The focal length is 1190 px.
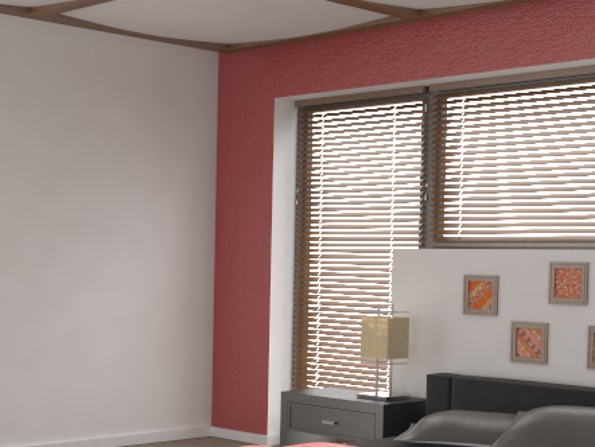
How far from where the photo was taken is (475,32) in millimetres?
6304

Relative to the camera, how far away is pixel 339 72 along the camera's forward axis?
6.92 metres

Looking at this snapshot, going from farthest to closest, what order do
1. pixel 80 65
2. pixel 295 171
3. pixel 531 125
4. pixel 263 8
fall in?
pixel 295 171
pixel 80 65
pixel 531 125
pixel 263 8

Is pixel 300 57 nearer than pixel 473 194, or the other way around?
pixel 473 194

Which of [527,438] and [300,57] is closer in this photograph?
[527,438]

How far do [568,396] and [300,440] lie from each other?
1559 millimetres

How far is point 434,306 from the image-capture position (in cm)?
628

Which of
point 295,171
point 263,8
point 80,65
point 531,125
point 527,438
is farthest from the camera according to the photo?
point 295,171

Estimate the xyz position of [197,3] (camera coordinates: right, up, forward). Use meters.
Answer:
(-0.48, 1.05, 5.78)

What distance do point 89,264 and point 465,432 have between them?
262 centimetres

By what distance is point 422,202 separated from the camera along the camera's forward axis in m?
6.75

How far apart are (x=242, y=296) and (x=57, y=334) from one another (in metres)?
1.26

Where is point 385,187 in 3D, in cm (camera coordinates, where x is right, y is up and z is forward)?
(50, 20, 691)

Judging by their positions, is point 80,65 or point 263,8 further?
point 80,65

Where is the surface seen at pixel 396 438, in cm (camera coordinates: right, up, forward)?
(44, -95, 529)

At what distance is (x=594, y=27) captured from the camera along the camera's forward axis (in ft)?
19.2

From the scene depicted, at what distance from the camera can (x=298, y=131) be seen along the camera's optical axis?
290 inches

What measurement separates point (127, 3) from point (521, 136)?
2.12 metres

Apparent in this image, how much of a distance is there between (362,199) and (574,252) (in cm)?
164

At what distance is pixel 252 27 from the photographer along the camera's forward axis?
6247mm

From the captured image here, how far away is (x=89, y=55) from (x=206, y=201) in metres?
1.23

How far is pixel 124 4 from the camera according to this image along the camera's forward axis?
19.2 feet

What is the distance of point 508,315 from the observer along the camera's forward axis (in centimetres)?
598
